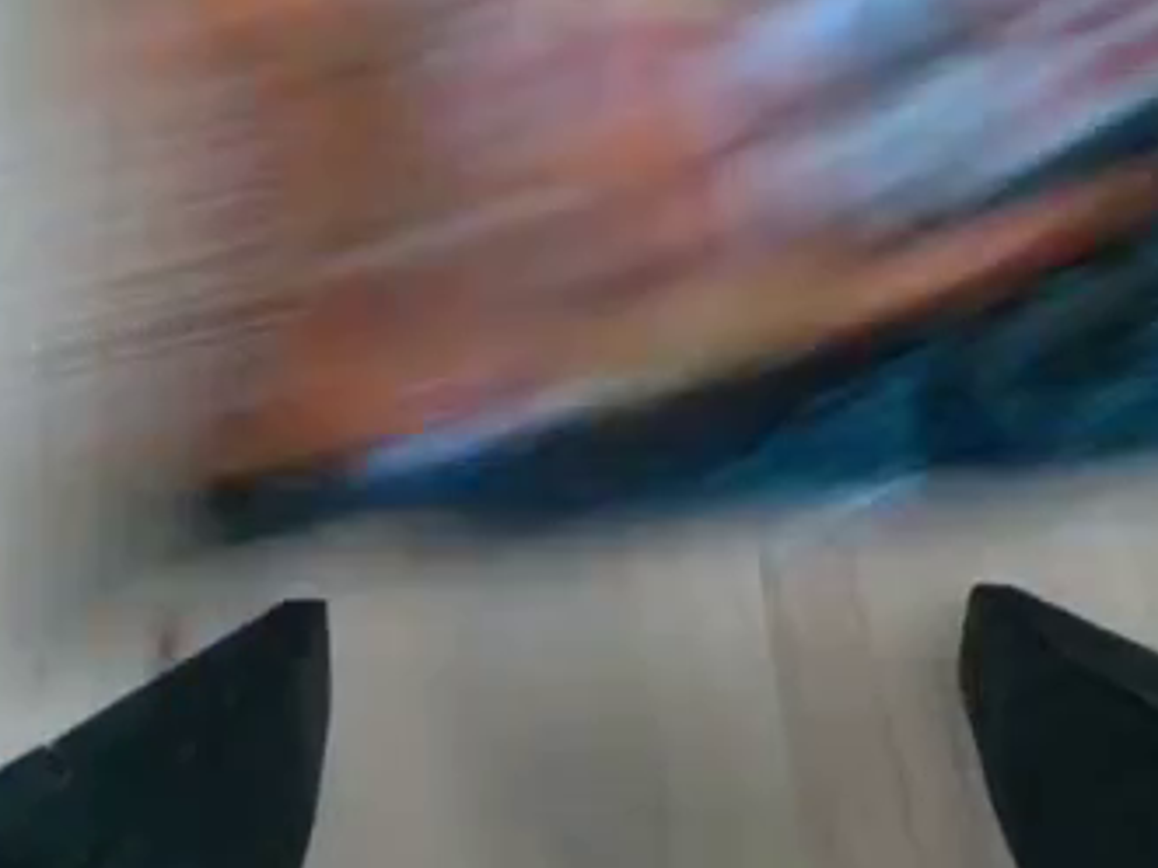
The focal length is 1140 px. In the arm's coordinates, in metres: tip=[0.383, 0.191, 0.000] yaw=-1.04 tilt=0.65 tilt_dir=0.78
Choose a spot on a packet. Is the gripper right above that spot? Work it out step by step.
Packet: pixel (711, 169)
Spot straight below the gripper: (644, 644)
Error right in the picture ≈ 0.008 m
Error up in the picture ≈ 0.052 m
Picture right, in the arm's axes = (cos(yaw), sin(yaw)) = (cos(-1.04), sin(-1.04)) = (0.506, -0.862)
Picture up, in the arm's axes = (-sin(yaw), cos(yaw)) = (0.862, 0.506)
Move = error right × picture right + error up × picture up = 0.008 × (0.506, -0.862) + 0.052 × (0.862, 0.506) = (0.049, 0.019) m
New position = tip + move = (0.383, 0.191) + (0.049, 0.019) = (0.432, 0.210) m
Length of the move = √(0.049² + 0.019²) = 0.053 m
Lined up (within 0.02 m)? 0.053 ≥ 0.02, so no
